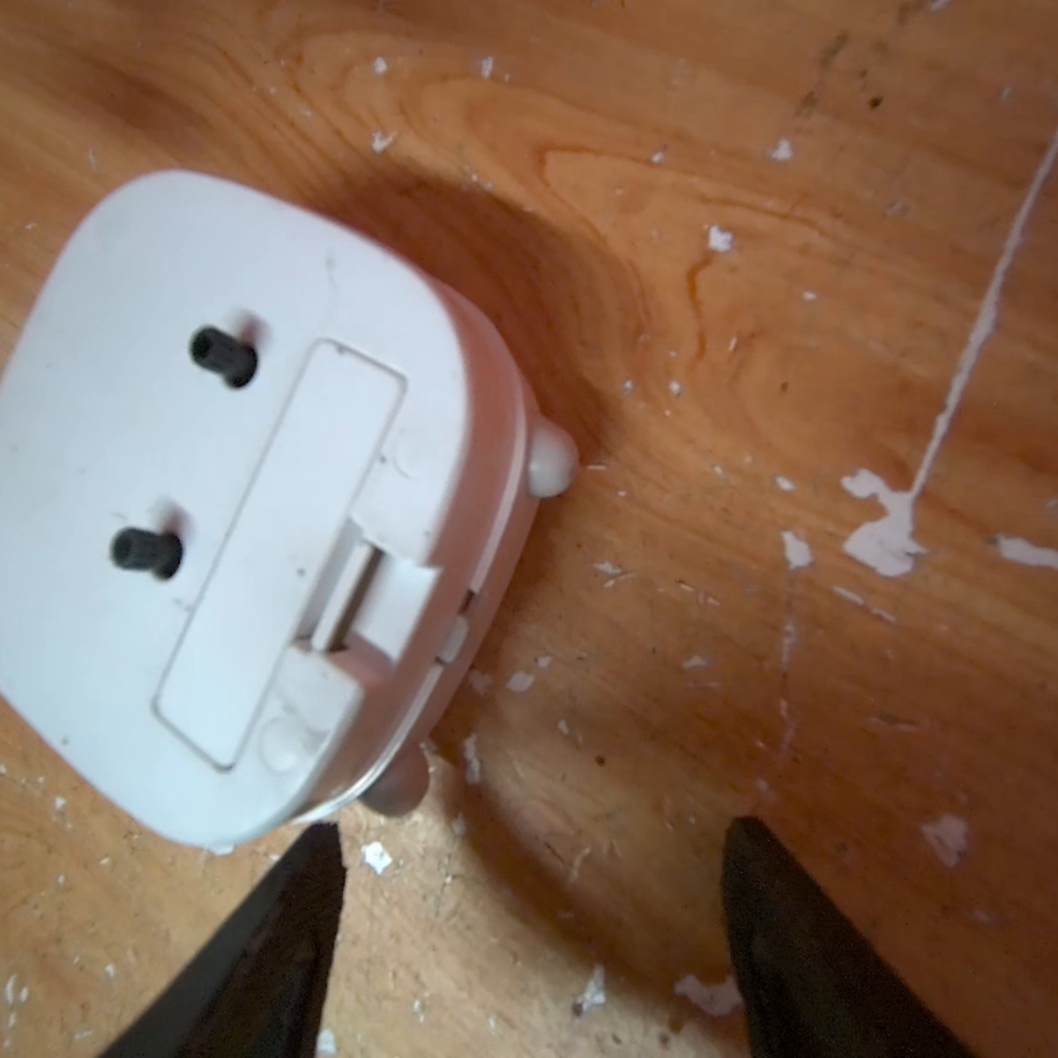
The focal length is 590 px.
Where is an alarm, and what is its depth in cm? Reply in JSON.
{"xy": [230, 503], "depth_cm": 8.8}
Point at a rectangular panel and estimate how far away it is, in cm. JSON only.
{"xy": [274, 549], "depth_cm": 8.5}
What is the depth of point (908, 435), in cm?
10.0
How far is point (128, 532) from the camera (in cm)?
8.7
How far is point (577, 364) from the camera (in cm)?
11.6
